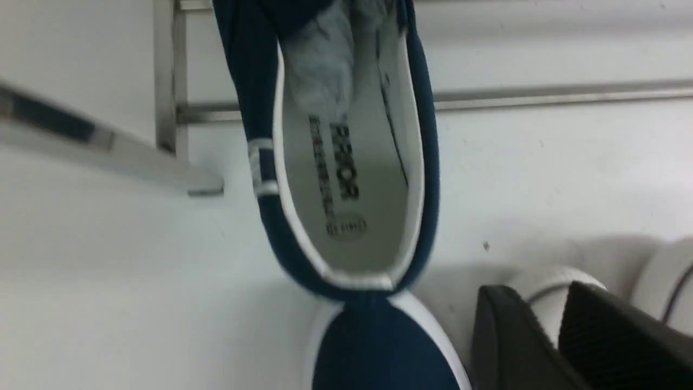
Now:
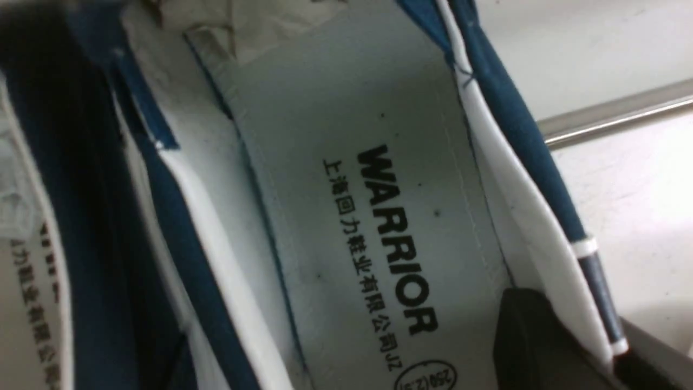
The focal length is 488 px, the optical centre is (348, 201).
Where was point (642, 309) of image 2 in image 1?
[621, 223]
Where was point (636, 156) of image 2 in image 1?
[643, 118]
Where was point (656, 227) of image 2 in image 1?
[644, 170]
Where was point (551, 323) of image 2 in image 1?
on the gripper
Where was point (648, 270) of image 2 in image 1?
[631, 198]
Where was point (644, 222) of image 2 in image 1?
[637, 165]
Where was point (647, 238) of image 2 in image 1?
[636, 176]
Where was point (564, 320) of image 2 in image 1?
on the gripper
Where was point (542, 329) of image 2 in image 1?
on the gripper
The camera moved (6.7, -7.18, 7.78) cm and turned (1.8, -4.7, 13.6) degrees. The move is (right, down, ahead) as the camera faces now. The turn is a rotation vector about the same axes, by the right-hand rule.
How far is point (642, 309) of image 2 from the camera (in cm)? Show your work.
In image 1: (621, 223)
Lens distortion: small
With the camera's turn undone = (621, 223) rotated by (-1.8, 4.7, -13.6) degrees = (675, 167)
Parallax in y = 167 - 309 = -142 px
Pixels from centre = 167 - 201 = -34 px
Depth = (focal length * move down - pixels from centre * move ahead) / parallax = (488 * (-7.18) - (-34) * 7.78) / (-142) = (-3503.84 - (-264.52)) / (-142) = -3239.32 / (-142) = 22.8 cm
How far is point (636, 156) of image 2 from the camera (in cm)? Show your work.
In image 1: (643, 118)
Lens distortion: small
With the camera's turn undone = (643, 118) rotated by (-1.8, 4.7, -13.6) degrees = (670, 55)
Parallax in y = 55 - 156 = -101 px
Pixels from centre = 55 - 201 = -146 px
Depth = (focal length * move down - pixels from centre * move ahead) / parallax = (488 * (-7.18) - (-146) * 7.78) / (-101) = (-3503.84 - (-1135.88)) / (-101) = -2367.96 / (-101) = 23.4 cm
